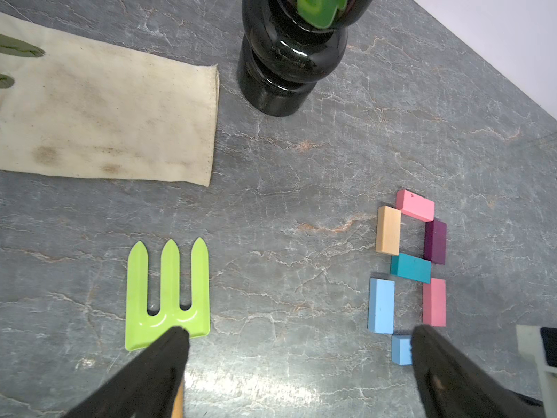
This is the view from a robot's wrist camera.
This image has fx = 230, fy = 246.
distance from camera to the spot at pixel (456, 37)? A rough figure will do. Answer in a sentence.
Answer:
The distance from the camera to the spot at pixel (456, 37) is 45 cm.
What is the depth value of the spot at pixel (357, 145)? A rough figure will do. Answer in a sentence.
Answer:
The depth of the spot at pixel (357, 145) is 33 cm.
So how far away from us is the spot at pixel (238, 92) in this picture? A rough figure will do. Answer in a sentence.
Answer:
The camera is separated from the spot at pixel (238, 92) by 28 cm.
Could you estimate how far the spot at pixel (36, 354) is from the camera? A rough figure will do. Answer in a sentence.
Answer:
The distance from the camera to the spot at pixel (36, 354) is 20 cm.
How far off is the spot at pixel (161, 173) from whoever took this picture? A rough figure will do. Answer in a sentence.
Answer:
From where the picture was taken, the spot at pixel (161, 173) is about 24 cm away.
The spot at pixel (363, 51) vs the spot at pixel (535, 120): is the first one nearer the camera?
Answer:
yes
